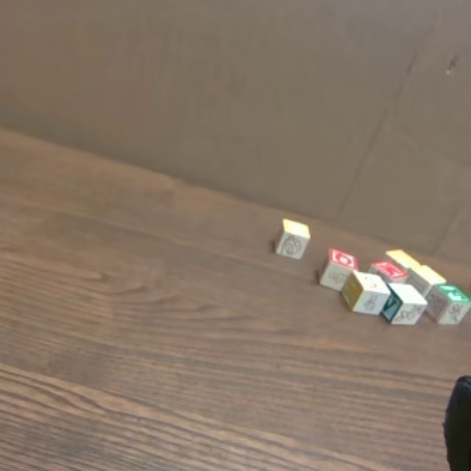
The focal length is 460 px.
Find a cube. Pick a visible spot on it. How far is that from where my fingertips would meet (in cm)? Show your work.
Where the fingertips would meet: pixel (194, 401), depth ≈ 9.5 cm
Cube: pixel (364, 292), depth ≈ 44.2 cm
Ahead = object depth − fingertip depth = 44.2 − 9.5 = 34.7 cm
Right of the fingertips ≈ 16.1 cm
Down from the fingertips ≈ 1.7 cm
Straight-line distance = √(ahead² + right² + down²) = √(34.7² + 16.1² + 1.7²) = 38.3 cm
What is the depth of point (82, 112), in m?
0.607
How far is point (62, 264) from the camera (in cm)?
39.6
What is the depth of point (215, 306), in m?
0.404
